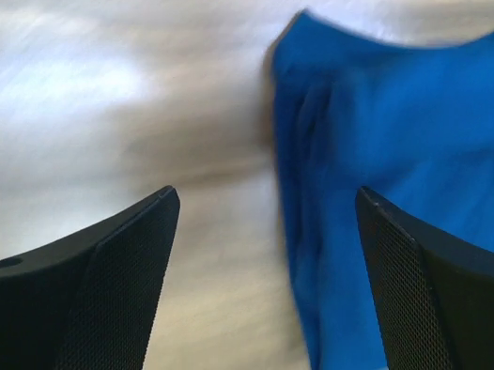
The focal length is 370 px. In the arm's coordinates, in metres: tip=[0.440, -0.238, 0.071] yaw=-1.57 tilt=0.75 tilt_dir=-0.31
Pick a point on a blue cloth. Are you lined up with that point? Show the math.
Blue cloth: at (368, 112)
Going straight down, the gripper lands at: (242, 169)
Error right in the image ≈ 0.044 m
Error up in the image ≈ 0.032 m
Image right, in the arm's axes = (cos(yaw), sin(yaw)) = (cos(-1.57), sin(-1.57)) = (0.001, -1.000)
Image up, in the arm's axes = (-sin(yaw), cos(yaw)) = (1.000, 0.001)
Move = error right × image right + error up × image up = 0.044 × (0.001, -1.000) + 0.032 × (1.000, 0.001) = (0.032, -0.044) m
Goal = tip + move = (0.440, -0.238) + (0.032, -0.044) = (0.472, -0.282) m
Distance to move = √(0.032² + (-0.044)²) = 0.054 m
Lined up (within 0.02 m)? 0.054 ≥ 0.02, so no
